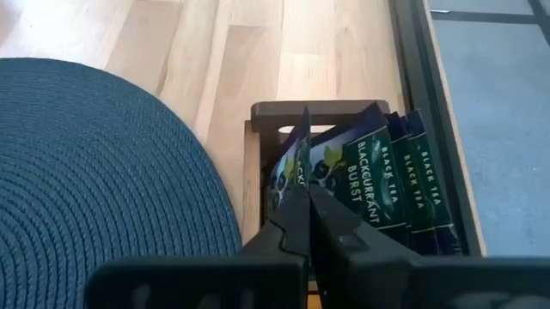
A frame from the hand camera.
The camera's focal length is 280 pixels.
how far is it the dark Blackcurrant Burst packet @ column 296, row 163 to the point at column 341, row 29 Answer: 17.2 cm.
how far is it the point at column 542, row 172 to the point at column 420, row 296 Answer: 143.2 cm.
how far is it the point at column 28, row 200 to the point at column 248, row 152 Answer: 14.4 cm.
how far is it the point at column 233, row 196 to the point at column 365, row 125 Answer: 9.2 cm.
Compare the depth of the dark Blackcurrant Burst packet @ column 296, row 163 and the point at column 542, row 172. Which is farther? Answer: The point at column 542, row 172.
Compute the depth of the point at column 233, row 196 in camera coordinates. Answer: 17.8 cm.
